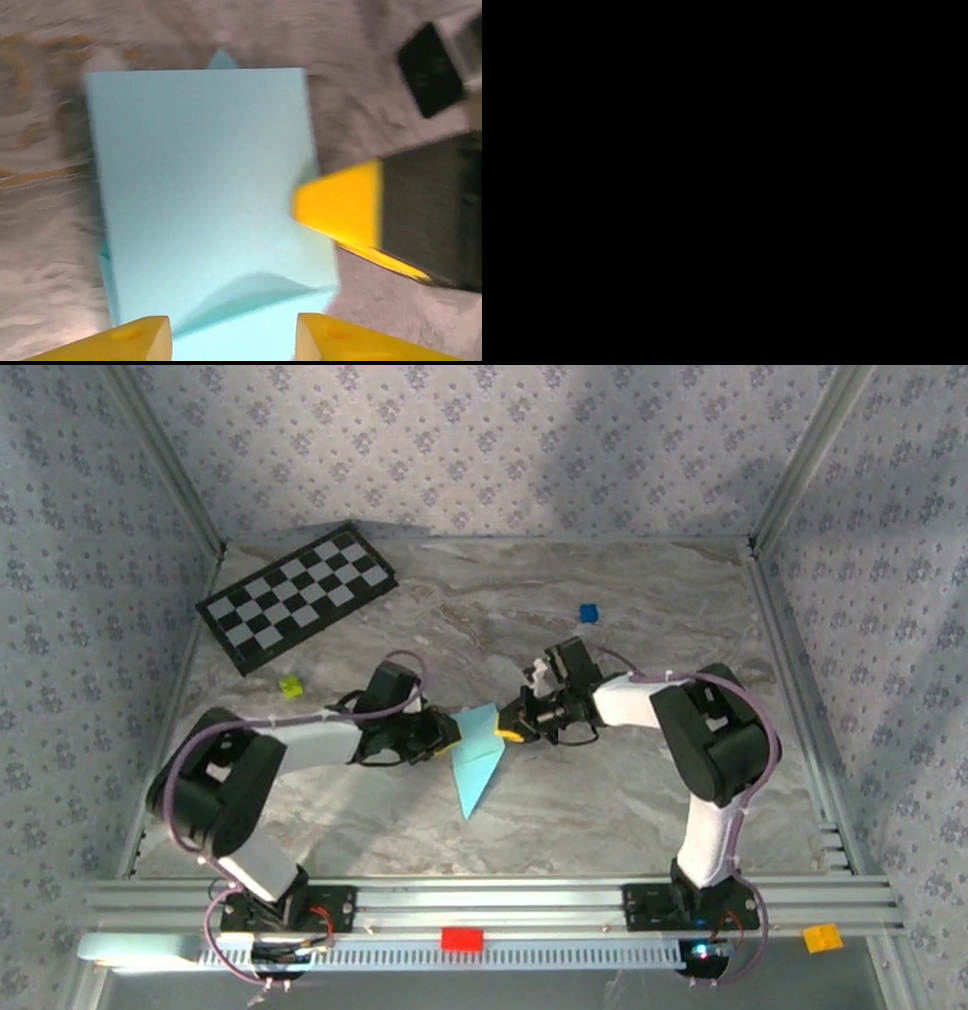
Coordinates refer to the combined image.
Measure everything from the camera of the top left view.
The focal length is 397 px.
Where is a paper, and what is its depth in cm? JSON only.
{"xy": [201, 198], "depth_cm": 15.1}
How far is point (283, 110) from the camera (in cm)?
17.1
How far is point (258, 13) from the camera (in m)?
0.185
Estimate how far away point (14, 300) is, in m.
0.126
